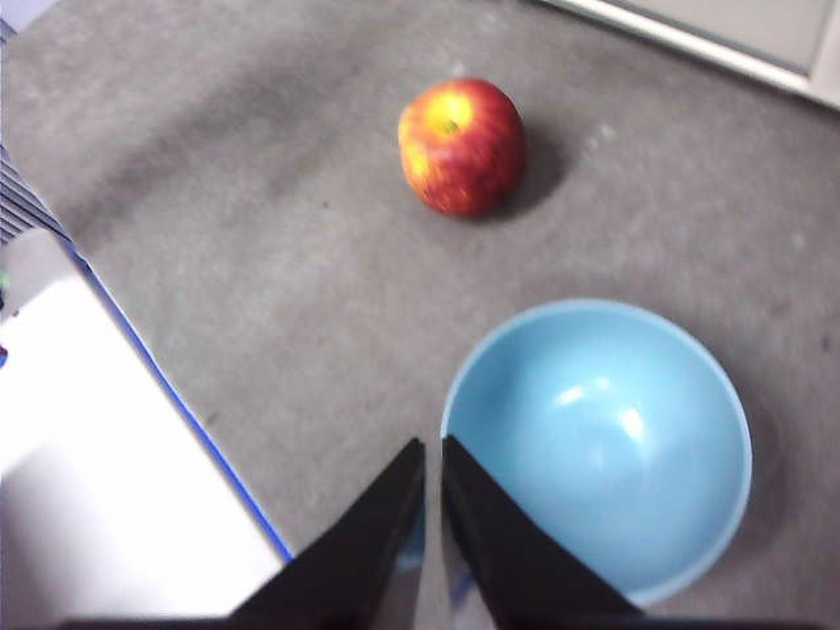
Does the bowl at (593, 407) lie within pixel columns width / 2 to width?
yes
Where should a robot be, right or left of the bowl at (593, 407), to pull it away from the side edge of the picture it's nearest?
left
